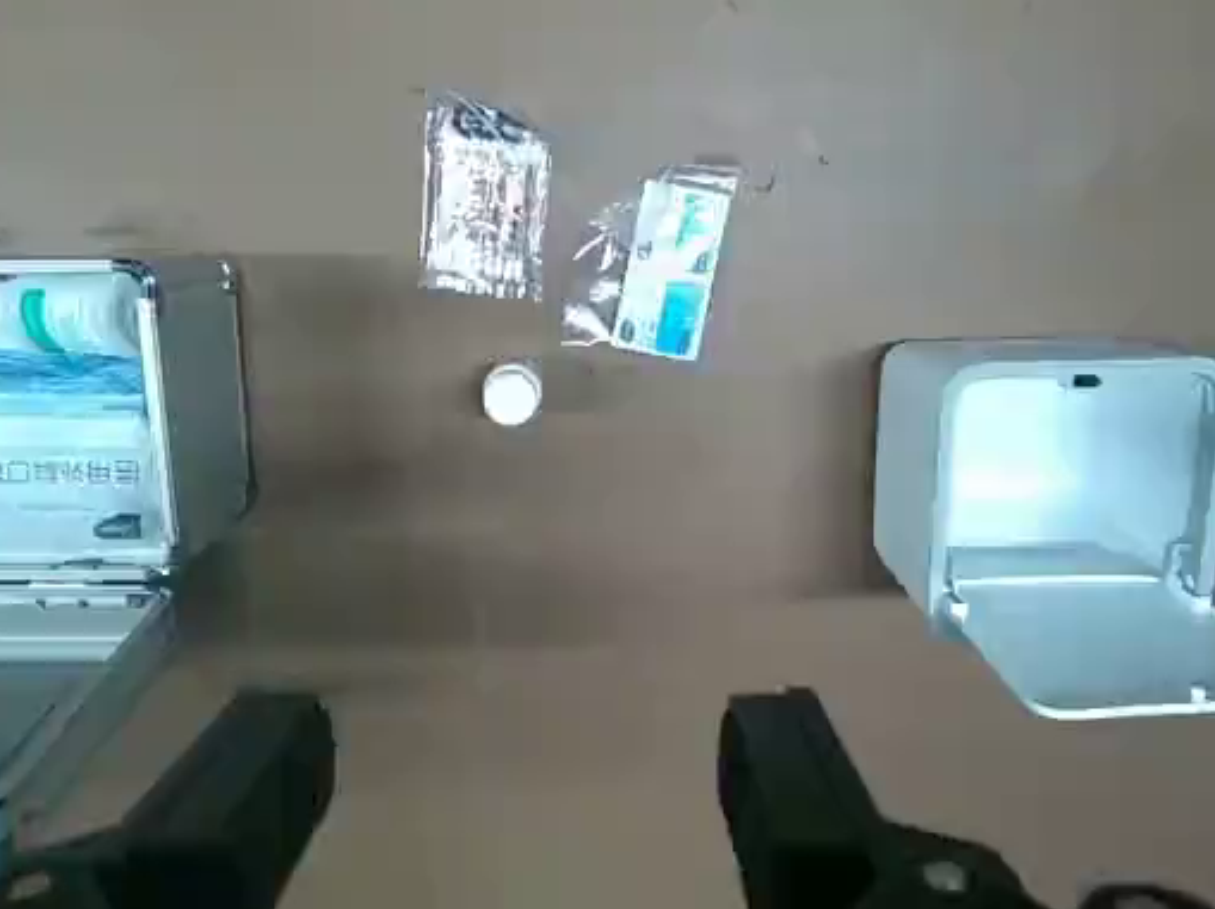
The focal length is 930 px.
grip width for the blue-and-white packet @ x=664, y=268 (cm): 7.9
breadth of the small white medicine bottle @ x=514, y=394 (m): 0.034
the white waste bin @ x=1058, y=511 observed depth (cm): 57.1
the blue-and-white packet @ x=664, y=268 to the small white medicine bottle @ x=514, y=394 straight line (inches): 4.8
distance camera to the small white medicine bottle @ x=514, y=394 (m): 0.507
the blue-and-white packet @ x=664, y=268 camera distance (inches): 21.7
